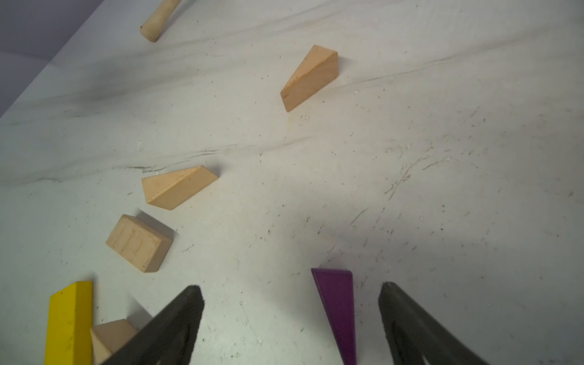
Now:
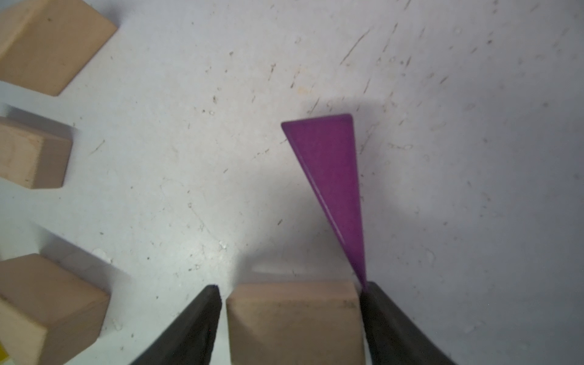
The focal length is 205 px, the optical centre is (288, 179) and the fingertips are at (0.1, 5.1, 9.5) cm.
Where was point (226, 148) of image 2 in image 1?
[272, 266]
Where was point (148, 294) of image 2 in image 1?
out of view
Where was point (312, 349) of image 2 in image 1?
out of view
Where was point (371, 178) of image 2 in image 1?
[368, 308]
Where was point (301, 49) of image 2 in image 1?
[326, 211]
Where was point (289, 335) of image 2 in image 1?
out of view
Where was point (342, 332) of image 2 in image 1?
out of view
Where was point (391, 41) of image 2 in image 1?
[381, 217]
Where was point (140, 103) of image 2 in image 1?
[222, 225]
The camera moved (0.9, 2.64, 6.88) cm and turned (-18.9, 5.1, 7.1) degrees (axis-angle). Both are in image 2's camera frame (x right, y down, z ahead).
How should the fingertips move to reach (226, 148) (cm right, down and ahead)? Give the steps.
Same point in image 1: (272, 266)
Lens distortion: small, but non-square pixels can throw off triangulation
Depth by eye ≈ 11.0 cm
Right of the camera ≈ -3.3 cm
Down from the camera ≈ -1.5 cm
Offset = (right, down, depth) - fingertips = (-3.3, -1.5, 11.0) - (0.1, 5.1, 9.5) = (-3.4, -6.6, 1.5) cm
Would closing now pinch that exact spot? no
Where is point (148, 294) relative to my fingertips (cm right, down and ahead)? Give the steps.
Same point in image 1: out of view, so can't triangulate
Depth by eye ≈ 11.7 cm
Right of the camera ≈ -8.0 cm
Down from the camera ≈ 6.1 cm
Offset = (right, down, depth) - fingertips = (-8.0, 6.1, 11.7) - (0.1, 5.1, 9.5) = (-8.1, 1.0, 2.2) cm
Would closing now pinch that exact spot? no
